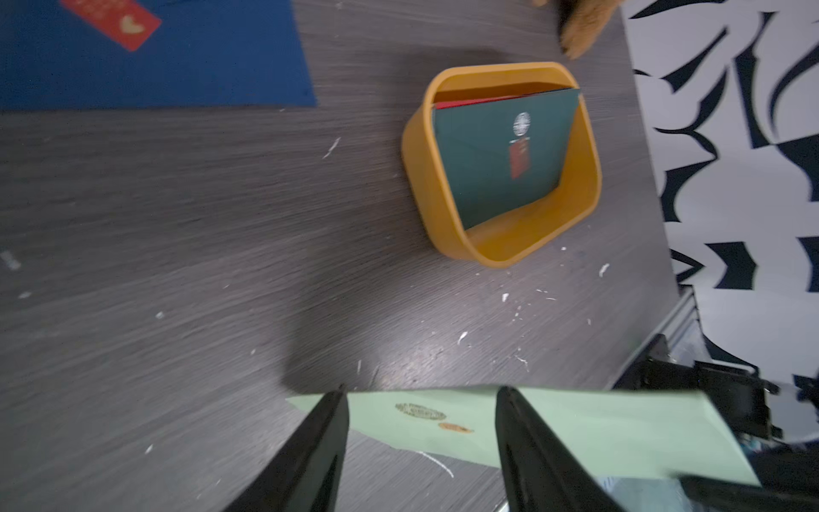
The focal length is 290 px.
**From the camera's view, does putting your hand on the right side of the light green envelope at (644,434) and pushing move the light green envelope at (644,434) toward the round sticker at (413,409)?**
yes

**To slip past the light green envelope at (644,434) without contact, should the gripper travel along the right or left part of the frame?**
left

